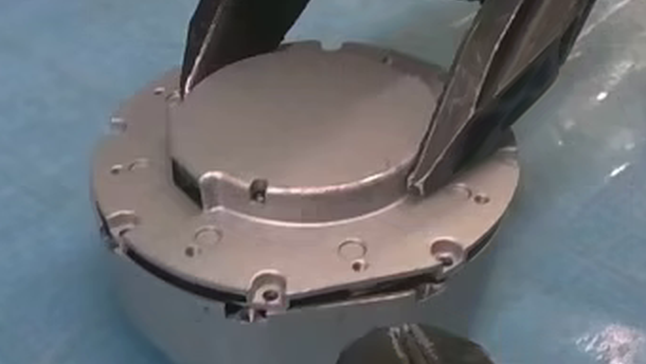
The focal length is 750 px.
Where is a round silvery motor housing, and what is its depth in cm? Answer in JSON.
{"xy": [268, 234], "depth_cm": 14.8}
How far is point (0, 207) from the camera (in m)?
0.235
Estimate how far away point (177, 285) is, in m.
0.145
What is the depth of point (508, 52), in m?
0.142
